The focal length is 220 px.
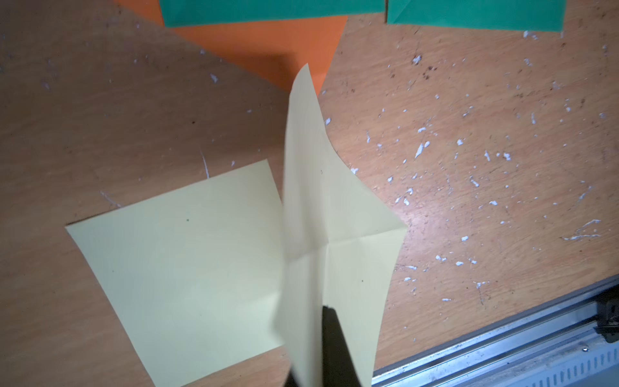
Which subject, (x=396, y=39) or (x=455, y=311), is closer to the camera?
(x=396, y=39)

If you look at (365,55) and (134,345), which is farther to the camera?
(134,345)

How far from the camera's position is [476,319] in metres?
0.278

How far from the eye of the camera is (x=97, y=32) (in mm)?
179

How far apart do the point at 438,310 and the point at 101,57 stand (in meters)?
0.420

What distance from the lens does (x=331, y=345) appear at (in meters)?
0.074

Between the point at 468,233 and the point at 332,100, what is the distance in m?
0.212

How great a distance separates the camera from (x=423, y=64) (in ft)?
0.703

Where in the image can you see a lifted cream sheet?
(304,151)

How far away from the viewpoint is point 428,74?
216 millimetres

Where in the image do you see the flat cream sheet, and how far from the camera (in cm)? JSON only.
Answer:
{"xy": [187, 277], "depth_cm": 22.7}

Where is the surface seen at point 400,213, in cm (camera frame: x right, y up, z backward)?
(9.1, -1.8, -23.9)

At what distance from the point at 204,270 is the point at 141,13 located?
0.222 metres

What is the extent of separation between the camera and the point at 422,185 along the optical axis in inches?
9.33

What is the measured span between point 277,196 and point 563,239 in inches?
14.08

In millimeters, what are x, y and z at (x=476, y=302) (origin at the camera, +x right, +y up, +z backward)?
(200, -125, -273)

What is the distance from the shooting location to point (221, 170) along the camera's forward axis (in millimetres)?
211

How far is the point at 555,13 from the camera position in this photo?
22.0 centimetres

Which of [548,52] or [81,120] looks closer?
[81,120]
